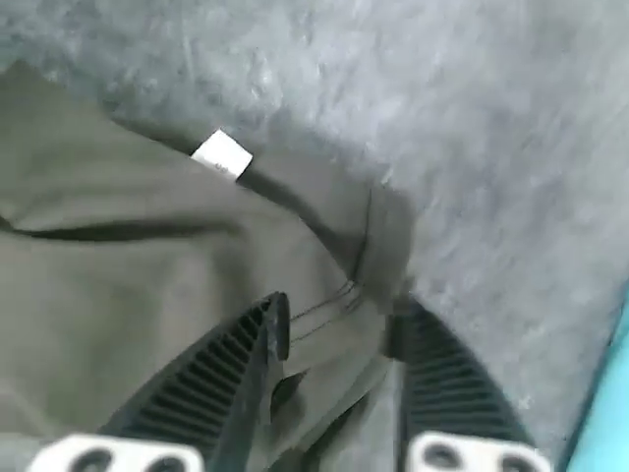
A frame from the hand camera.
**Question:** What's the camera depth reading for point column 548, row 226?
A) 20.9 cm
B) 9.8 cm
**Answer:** A

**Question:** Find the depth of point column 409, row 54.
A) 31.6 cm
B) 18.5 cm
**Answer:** B

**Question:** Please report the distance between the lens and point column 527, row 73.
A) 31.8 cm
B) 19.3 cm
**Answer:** B

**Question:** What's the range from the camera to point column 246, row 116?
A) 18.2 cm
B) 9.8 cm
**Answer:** A

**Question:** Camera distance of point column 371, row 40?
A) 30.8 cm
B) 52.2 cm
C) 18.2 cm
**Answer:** C

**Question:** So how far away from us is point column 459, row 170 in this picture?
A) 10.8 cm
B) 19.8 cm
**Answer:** B

